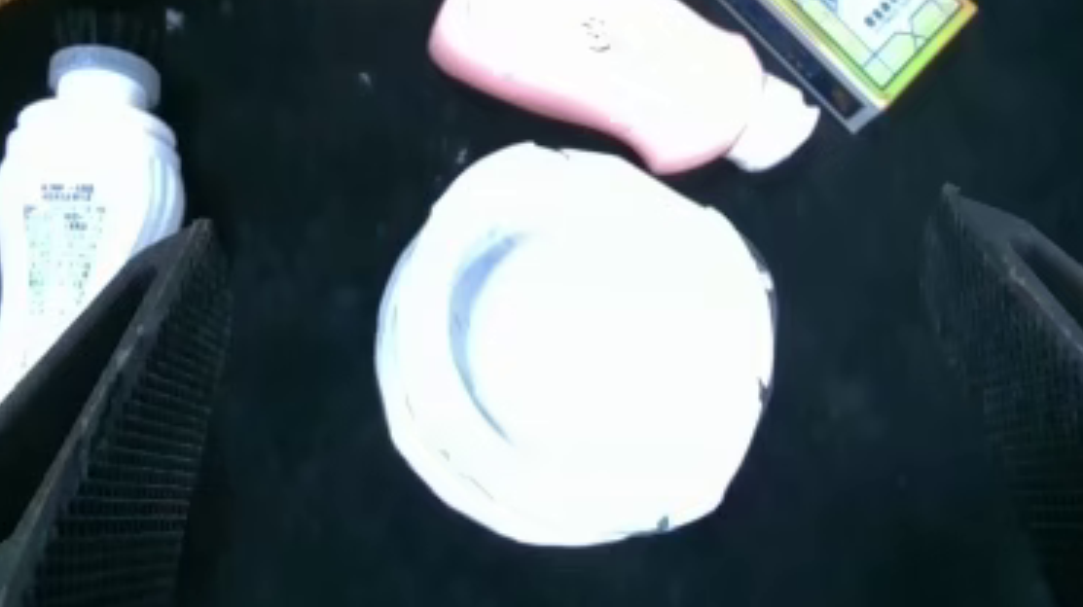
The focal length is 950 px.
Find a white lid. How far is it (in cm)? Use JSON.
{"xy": [780, 124], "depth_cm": 28.1}
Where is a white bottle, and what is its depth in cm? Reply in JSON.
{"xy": [86, 188], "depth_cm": 21.3}
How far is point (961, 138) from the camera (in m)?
0.320
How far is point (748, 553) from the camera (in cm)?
26.0
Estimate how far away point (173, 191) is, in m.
0.229
